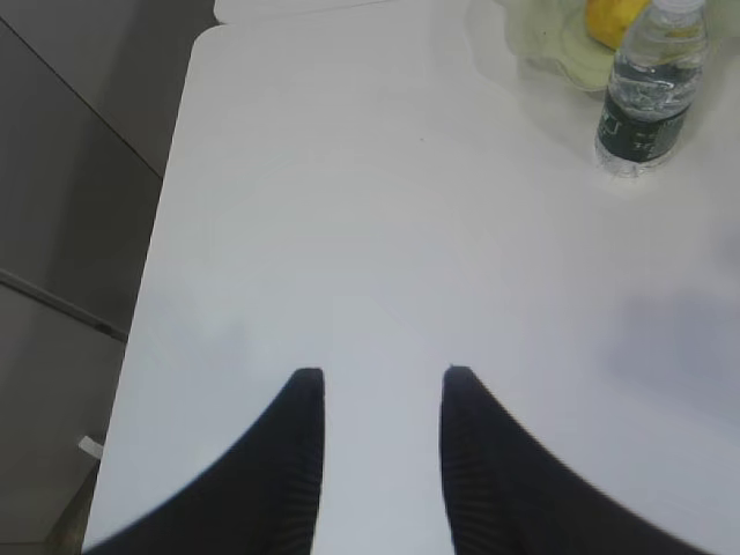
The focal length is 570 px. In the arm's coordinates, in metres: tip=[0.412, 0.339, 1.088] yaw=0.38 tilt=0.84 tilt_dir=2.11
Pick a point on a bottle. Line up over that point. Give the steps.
Bottle: pixel (661, 54)
Where the gripper would land: (456, 502)
Offset right in the picture ≈ 0.155 m
Offset up in the picture ≈ 0.262 m
Picture right, in the arm's axes = (cos(yaw), sin(yaw)) = (cos(0.38), sin(0.38)) = (0.929, 0.371)
Picture up, in the arm's axes = (-sin(yaw), cos(yaw)) = (-0.371, 0.929)
Move = offset right × picture right + offset up × picture up = 0.155 × (0.929, 0.371) + 0.262 × (-0.371, 0.929) = (0.047, 0.301) m
Target = tip + move = (0.412, 0.339) + (0.047, 0.301) = (0.459, 0.640) m
Length of the move = √(0.047² + 0.301²) = 0.305 m
Lined up to begin with (within 0.02 m)? 0.305 ≥ 0.02, so no
